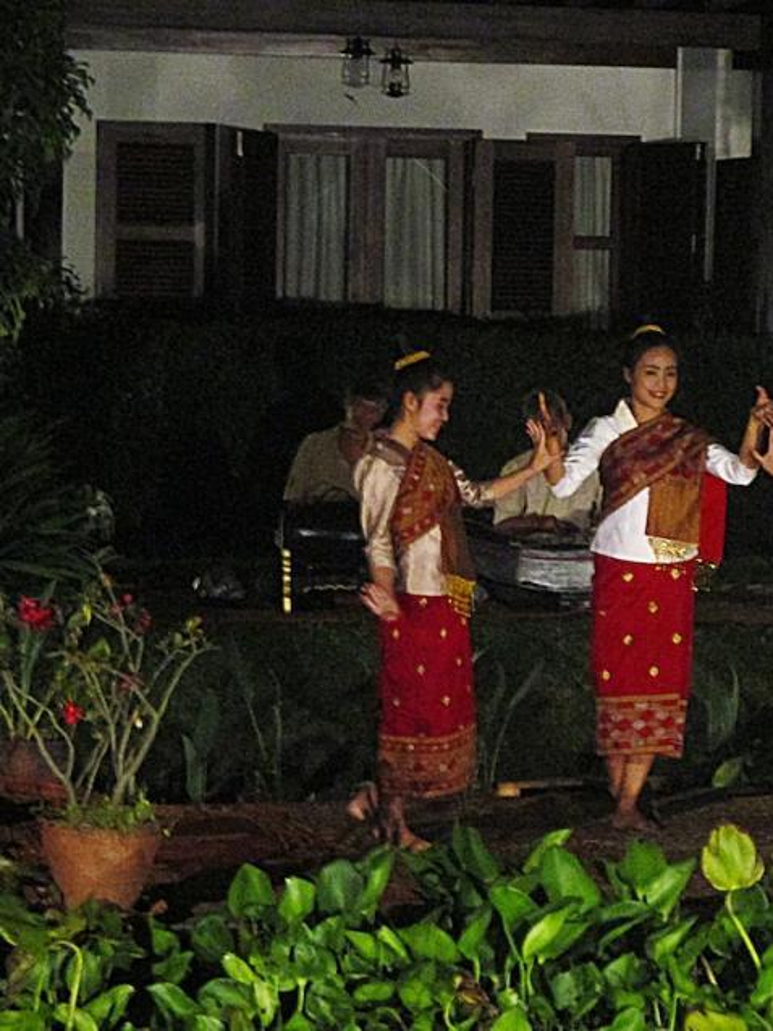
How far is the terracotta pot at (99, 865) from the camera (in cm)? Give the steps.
Endpoints: (40, 843), (160, 843)
Actual span ~ 28.8 cm
Apparent span = 160 - 40 = 120 px
Focal length ~ 2920 px
Distance from the camera = focal length * actual span / apparent span = 2920 * 28.8 / 120 = 700.8 cm
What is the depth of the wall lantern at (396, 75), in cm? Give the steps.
Endpoints: (396, 45), (396, 99)
Actual span ~ 30.7 cm
Apparent span = 99 - 45 = 54 px
Distance from the camera = focal length * actual span / apparent span = 2920 * 30.7 / 54 = 1660.1 cm
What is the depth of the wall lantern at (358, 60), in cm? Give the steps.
Endpoints: (359, 36), (353, 89)
Actual span ~ 30.4 cm
Apparent span = sqrt((359 - 353)**2 + (89 - 36)**2) = 53 px
Distance from the camera = focal length * actual span / apparent span = 2920 * 30.4 / 53 = 1674.9 cm
